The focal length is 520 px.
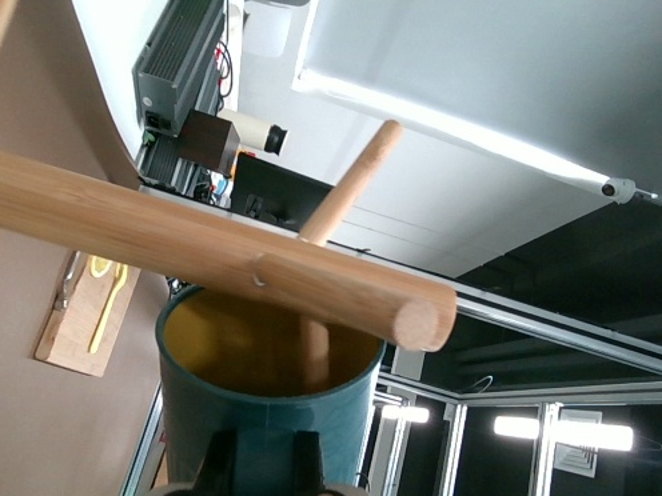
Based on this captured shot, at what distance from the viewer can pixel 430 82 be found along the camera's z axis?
3099mm

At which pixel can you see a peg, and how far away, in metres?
(337, 204), 0.194 metres

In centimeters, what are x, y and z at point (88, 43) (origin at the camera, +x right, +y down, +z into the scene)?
(-24.3, -20.5, 50.7)

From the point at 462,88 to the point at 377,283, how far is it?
316.0cm

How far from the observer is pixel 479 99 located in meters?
3.15

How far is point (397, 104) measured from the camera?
10.715ft

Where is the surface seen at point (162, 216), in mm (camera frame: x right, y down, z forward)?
(-53, -10, 158)

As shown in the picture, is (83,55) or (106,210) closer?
(106,210)

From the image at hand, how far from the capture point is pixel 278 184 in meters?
1.30

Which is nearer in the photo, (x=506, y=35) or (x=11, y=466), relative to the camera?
(x=11, y=466)

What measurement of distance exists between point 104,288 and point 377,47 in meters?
2.54

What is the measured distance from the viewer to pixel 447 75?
3012 mm

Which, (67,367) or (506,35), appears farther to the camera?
(506,35)

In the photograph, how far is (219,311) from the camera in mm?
191

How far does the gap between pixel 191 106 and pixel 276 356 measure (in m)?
0.69

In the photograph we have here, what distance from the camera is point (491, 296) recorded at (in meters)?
0.87

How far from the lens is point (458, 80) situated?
9.970 ft

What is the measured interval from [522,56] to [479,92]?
345mm
